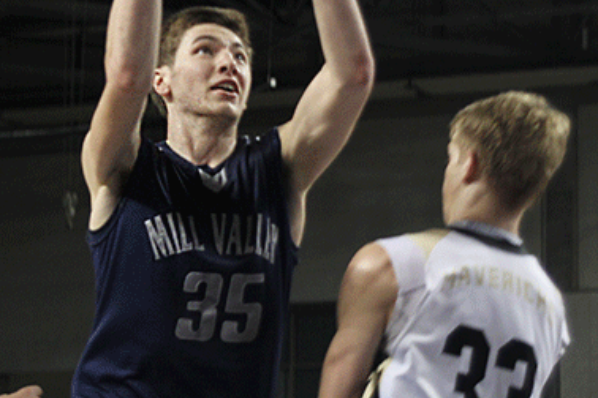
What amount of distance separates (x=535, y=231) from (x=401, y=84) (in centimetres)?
310

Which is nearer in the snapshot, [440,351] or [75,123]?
[440,351]

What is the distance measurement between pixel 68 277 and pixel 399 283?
2306 cm

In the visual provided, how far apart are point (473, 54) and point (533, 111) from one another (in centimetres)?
2073

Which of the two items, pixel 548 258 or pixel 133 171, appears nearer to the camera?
pixel 133 171

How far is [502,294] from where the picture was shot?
4.21 m

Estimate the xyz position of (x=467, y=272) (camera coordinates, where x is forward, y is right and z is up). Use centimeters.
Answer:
(417, 43, -19)

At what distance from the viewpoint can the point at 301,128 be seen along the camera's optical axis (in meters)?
4.56

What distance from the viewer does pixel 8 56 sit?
27012 millimetres

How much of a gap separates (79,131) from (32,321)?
3.64m

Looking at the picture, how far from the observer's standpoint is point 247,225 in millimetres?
4421

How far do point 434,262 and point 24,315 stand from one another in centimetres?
2334

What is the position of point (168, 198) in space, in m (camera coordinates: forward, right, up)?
(4.40, -0.36, 0.00)

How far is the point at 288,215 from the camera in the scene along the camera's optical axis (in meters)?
4.55

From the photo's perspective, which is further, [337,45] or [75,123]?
[75,123]

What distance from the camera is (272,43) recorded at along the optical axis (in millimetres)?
23482

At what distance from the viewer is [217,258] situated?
4.34 meters

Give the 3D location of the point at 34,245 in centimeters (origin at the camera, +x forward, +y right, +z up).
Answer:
(2707, -447, -79)

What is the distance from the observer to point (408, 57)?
25.5m

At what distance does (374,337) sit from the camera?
414 centimetres

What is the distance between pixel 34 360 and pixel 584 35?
10247mm
